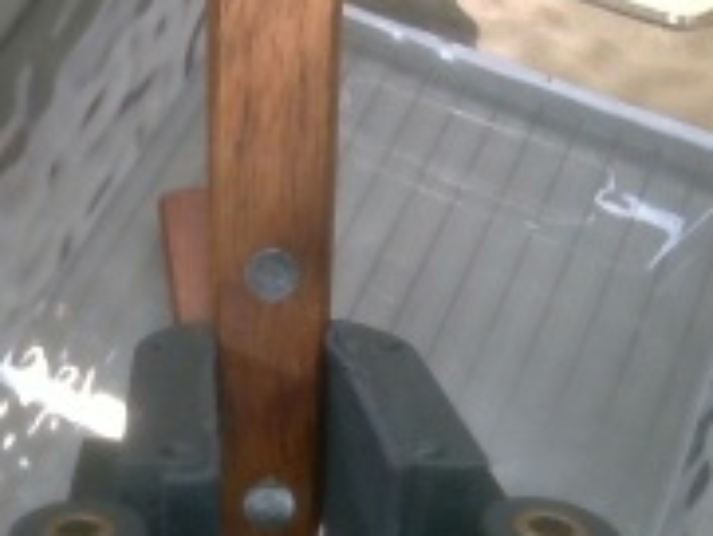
the wooden handle at (273, 159) z distance from camera:
8.5 cm.
straight-line distance point (143, 218) to the wooden handle at (273, 159):
13.9 cm.
dist point (33, 214) to point (344, 246):
7.9 cm.
deeper object, point (356, 435) vs point (372, 175):
Point (372, 175).
range to point (415, 191):
23.0 cm.
camera depth of point (33, 214):
17.9 cm.
